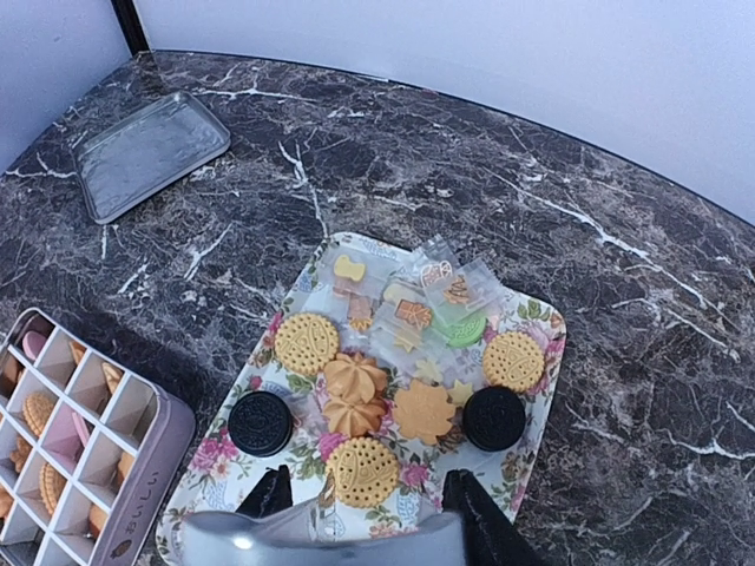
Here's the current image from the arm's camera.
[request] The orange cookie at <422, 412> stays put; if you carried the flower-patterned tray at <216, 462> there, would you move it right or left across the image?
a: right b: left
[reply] a
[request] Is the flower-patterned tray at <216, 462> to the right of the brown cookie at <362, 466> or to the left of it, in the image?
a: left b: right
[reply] a
